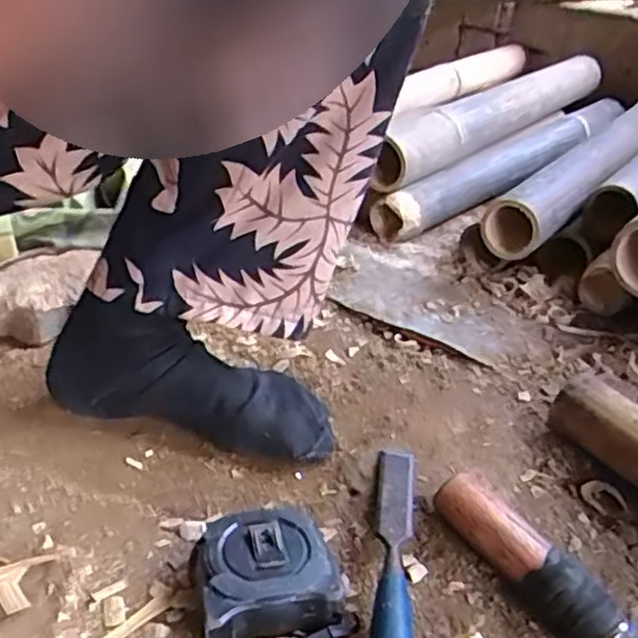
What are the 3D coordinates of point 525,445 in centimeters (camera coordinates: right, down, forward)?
(16.4, 10.0, 53.5)

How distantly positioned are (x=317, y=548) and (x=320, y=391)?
0.215 metres

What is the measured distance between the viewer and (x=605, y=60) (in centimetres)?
118.5

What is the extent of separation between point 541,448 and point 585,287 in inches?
9.85

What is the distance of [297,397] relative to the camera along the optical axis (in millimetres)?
560

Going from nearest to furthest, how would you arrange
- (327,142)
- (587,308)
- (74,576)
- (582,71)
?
1. (74,576)
2. (327,142)
3. (587,308)
4. (582,71)

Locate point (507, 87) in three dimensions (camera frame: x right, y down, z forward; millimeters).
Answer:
(248, -301, 934)

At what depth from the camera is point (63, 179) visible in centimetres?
45.5

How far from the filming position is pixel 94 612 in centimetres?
40.0

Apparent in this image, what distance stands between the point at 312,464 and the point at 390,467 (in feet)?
0.202

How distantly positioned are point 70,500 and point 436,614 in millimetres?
261

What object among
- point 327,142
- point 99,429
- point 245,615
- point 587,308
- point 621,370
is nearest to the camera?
point 245,615

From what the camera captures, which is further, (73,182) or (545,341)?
(545,341)

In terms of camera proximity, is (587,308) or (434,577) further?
(587,308)

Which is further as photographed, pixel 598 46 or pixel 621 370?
pixel 598 46

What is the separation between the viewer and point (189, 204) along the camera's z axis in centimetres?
47.3

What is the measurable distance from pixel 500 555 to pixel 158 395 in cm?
27.5

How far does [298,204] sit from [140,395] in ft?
0.614

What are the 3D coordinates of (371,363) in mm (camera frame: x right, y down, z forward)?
(49, 42, 641)

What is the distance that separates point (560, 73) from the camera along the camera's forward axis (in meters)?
1.079

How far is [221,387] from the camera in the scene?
0.523 metres

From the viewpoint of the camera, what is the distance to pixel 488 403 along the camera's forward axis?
1.900 ft

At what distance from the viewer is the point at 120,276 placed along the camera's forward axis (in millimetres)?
504
